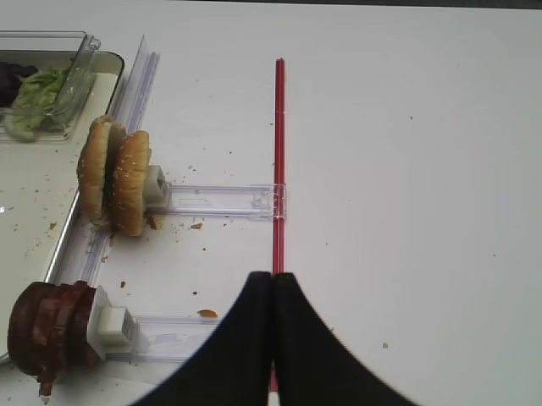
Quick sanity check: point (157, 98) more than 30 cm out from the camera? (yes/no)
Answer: yes
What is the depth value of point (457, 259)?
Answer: That's 36.2 cm.
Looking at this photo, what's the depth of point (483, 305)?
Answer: That's 33.8 cm.
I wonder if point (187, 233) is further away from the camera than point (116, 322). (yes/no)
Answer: yes
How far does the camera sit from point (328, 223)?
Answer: Point (328, 223) sits about 37.9 cm away.
